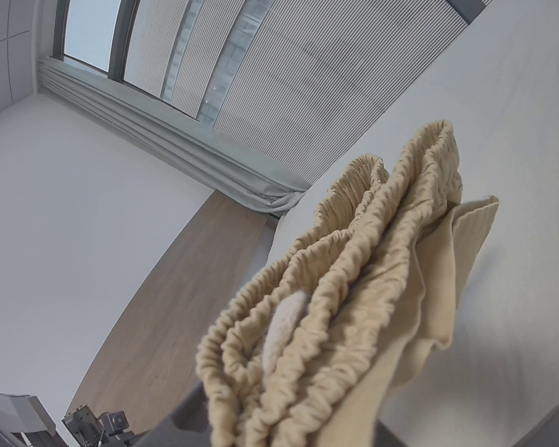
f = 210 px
Give me the depth of the point at (279, 224).
A) 634 mm
B) 1335 mm
B) 1335 mm
Length of the straight line joining the point at (259, 197) and the point at (238, 273)?
A) 176 mm
B) 289 mm
C) 474 mm
D) 108 mm
C) 474 mm
Pick the farther one: the point at (251, 187) or the point at (151, 254).
A) the point at (151, 254)
B) the point at (251, 187)
B) the point at (251, 187)
In this picture, how far from the camera is the point at (77, 272)?
A) 205 mm
B) 708 mm
C) 381 mm
D) 1318 mm
B) 708 mm
Kindly provide the distance between the point at (279, 224) and the point at (212, 250).
A) 705 mm
B) 292 mm
C) 453 mm
C) 453 mm
depth of the point at (212, 250)
A) 1083 mm
B) 1727 mm
A) 1083 mm
is the camera less than 500 mm away from the point at (238, 273)
A) No
B) Yes
A) No
How far do you reckon the point at (77, 272) is from the point at (151, 254)?
A) 184 mm
B) 375 mm
C) 263 mm
B) 375 mm
